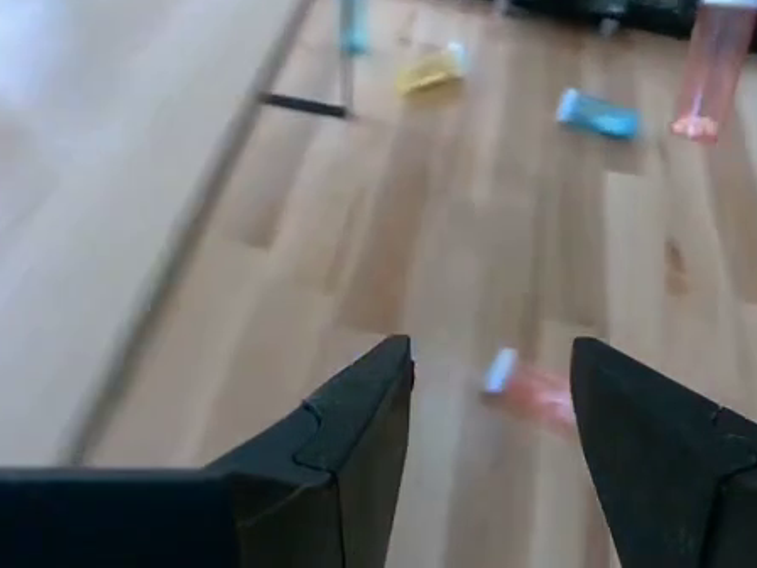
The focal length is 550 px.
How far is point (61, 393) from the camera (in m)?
0.148
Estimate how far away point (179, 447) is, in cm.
28.0
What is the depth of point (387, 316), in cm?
33.6
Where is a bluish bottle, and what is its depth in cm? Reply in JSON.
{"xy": [592, 114], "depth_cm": 44.3}
